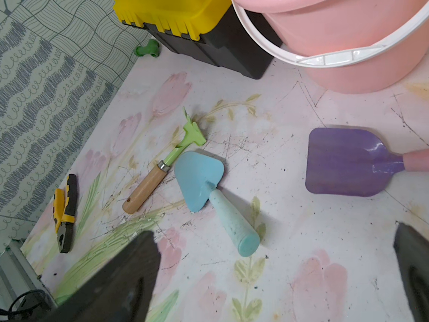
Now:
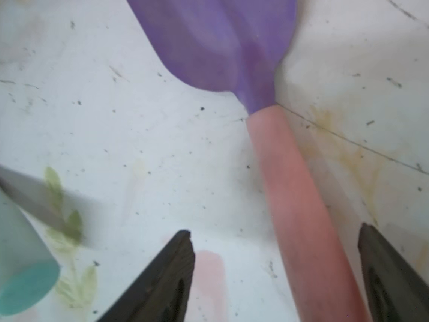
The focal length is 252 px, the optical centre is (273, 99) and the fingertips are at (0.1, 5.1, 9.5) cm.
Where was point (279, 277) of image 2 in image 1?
[380, 289]
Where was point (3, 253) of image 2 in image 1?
[242, 223]
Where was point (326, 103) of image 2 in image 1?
[417, 202]
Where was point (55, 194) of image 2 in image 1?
[254, 211]
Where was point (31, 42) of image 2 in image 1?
[267, 137]
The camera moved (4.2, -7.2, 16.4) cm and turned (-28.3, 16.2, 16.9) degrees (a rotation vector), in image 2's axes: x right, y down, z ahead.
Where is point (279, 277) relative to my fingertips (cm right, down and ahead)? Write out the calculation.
Same point in image 1: (380, 289)
Lens distortion: small
Without the rotation = (380, 289) rotated by (28.3, -16.2, -16.9) degrees = (314, 112)
Shift in y = 112 - 277 = -165 px
Pixels from centre = 112 - 99 = 13 px
Depth = (focal length · move down - pixels from centre · move ahead) / shift = (252 · (-7.2) - 13 · 16.4) / (-165) = (-1814.4 - 213.2) / (-165) = -2027.6 / (-165) = 12.3 cm
Right of the camera ≈ 0.3 cm
Down from the camera ≈ 8.1 cm
Offset = (right, down, depth) - fingertips = (0.3, 8.1, 12.3) - (0.1, 5.1, 9.5) = (0.2, 3.0, 2.8) cm
Would closing now pinch that exact spot? no
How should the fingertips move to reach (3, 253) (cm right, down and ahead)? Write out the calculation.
Same point in image 1: (242, 223)
Lens distortion: small
Without the rotation = (242, 223) rotated by (28.3, -16.2, -16.9) degrees = (191, 107)
Shift in x = 191 - 3 = 188 px
Pixels from centre = 191 - 273 = -82 px
Depth = (focal length · move right - pixels from centre · move ahead) / shift = (252 · 4.2 - (-82) · 16.4) / 188 = (1058.4 - (-1344.8)) / 188 = 2403.2 / 188 = 12.8 cm
Right of the camera ≈ -13.7 cm
Down from the camera ≈ 7.3 cm
Offset = (right, down, depth) - fingertips = (-13.7, 7.3, 12.8) - (0.1, 5.1, 9.5) = (-13.8, 2.2, 3.3) cm
Would closing now pinch that exact spot? no
